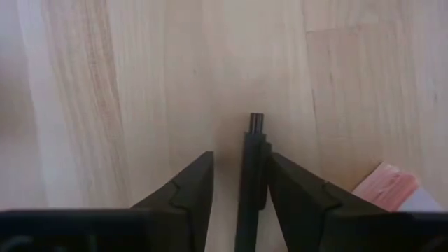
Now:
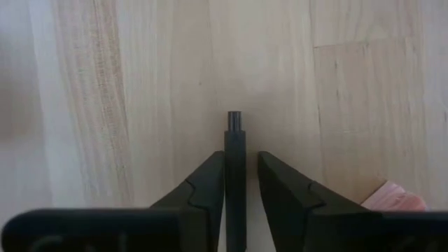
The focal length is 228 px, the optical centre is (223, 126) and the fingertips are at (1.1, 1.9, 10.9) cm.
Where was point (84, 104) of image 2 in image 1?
[76, 96]
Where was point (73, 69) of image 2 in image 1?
[64, 60]
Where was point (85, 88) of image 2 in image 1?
[77, 80]
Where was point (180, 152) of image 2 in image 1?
[176, 145]
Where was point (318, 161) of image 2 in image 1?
[313, 147]
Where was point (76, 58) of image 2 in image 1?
[67, 49]
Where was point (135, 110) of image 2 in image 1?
[129, 101]
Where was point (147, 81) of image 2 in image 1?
[140, 73]
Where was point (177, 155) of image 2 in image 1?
[173, 148]
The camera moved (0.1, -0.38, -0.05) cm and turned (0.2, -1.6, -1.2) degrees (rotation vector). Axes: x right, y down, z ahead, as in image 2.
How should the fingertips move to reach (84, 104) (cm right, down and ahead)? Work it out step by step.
Same point in image 1: (76, 96)
Lens distortion: small
With the camera's turn undone = (76, 96) rotated by (-0.2, 1.6, 1.2) degrees = (86, 94)
Parallax in y = 94 - 104 = -10 px
Pixels from centre = 94 - 126 = -32 px
Depth = (focal length · move down - pixels from centre · move ahead) / parallax = (228 · (-0.38) - (-32) · (-0.05)) / (-10) = (-86.64 - 1.6) / (-10) = -88.24 / (-10) = 8.8 cm
Right of the camera = (x - centre x) · depth / focal length = (84 - 223) · 8.8 / 228 = -5.4 cm
Down from the camera = (y - centre y) · depth / focal length = (104 - 126) · 8.8 / 228 = -0.8 cm
From the fingertips = (right, down, depth) - fingertips = (-5.4, -0.8, 8.8) - (1.1, 1.9, 10.9) = (-6.5, -2.7, -2.1) cm
Is that point where the fingertips would close? no
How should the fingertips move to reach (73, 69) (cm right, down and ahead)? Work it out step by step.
Same point in image 1: (64, 60)
Lens distortion: small
With the camera's turn undone = (64, 60) rotated by (-0.2, 1.6, 1.2) degrees = (75, 59)
Parallax in y = 59 - 69 = -10 px
Pixels from centre = 59 - 126 = -67 px
Depth = (focal length · move down - pixels from centre · move ahead) / parallax = (228 · (-0.38) - (-67) · (-0.05)) / (-10) = (-86.64 - 3.35) / (-10) = -89.99 / (-10) = 9.0 cm
Right of the camera = (x - centre x) · depth / focal length = (73 - 223) · 9.0 / 228 = -5.9 cm
Down from the camera = (y - centre y) · depth / focal length = (69 - 126) · 9.0 / 228 = -2.2 cm
From the fingertips = (right, down, depth) - fingertips = (-5.9, -2.2, 9.0) - (1.1, 1.9, 10.9) = (-7.0, -4.1, -1.9) cm
Is that point where the fingertips would close? no
